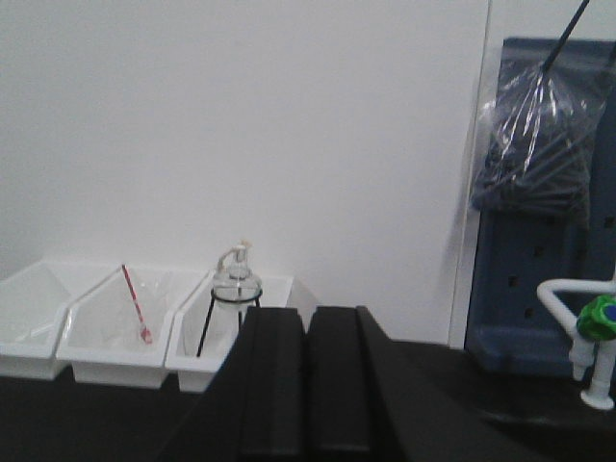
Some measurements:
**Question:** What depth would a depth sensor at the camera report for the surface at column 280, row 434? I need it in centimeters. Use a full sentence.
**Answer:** In camera coordinates, the surface at column 280, row 434 has a depth of 7.1 cm.

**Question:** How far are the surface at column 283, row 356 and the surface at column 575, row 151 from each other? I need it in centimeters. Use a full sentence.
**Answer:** The distance separating the surface at column 283, row 356 and the surface at column 575, row 151 is roughly 77.2 cm.

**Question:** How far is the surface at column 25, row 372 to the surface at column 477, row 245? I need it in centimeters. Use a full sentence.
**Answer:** The actual distance between the surface at column 25, row 372 and the surface at column 477, row 245 is close to 74.6 cm.

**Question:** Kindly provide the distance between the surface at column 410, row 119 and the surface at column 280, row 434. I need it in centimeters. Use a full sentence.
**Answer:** Taking depth into account, the surface at column 410, row 119 and the surface at column 280, row 434 are 78.5 cm apart.

